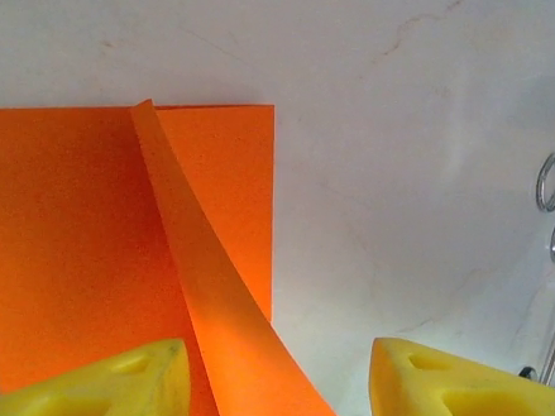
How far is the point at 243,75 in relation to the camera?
0.577ft

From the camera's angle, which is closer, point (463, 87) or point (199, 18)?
point (199, 18)

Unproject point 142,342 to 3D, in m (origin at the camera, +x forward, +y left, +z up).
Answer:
(0.163, 0.044, -0.043)

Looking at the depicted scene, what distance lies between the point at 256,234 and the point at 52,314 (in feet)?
0.25

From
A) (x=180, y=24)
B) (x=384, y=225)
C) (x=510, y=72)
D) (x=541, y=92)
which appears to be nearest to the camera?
(x=180, y=24)

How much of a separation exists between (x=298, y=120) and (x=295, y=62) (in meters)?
0.02

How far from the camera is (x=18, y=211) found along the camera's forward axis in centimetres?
13.1

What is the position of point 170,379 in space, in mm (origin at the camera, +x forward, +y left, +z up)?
(81, 17, -28)

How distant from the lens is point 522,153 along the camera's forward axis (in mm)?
354

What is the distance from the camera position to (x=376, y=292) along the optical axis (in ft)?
0.83

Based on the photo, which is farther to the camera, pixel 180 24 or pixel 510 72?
pixel 510 72

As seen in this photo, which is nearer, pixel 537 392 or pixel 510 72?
pixel 537 392

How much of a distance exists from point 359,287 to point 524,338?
0.776ft

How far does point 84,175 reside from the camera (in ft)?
0.46

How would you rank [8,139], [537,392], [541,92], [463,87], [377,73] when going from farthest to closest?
[541,92] → [463,87] → [377,73] → [8,139] → [537,392]

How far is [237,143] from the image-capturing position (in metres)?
0.18

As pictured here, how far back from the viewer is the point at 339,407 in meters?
0.25

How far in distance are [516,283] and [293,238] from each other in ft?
0.81

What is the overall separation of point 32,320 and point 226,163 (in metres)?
0.08

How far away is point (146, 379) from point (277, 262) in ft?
0.42

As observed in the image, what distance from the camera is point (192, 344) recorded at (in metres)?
0.18

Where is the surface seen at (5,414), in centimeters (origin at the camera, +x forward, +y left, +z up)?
(6.7, 3.6, -2.7)

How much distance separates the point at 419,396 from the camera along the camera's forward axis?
71mm
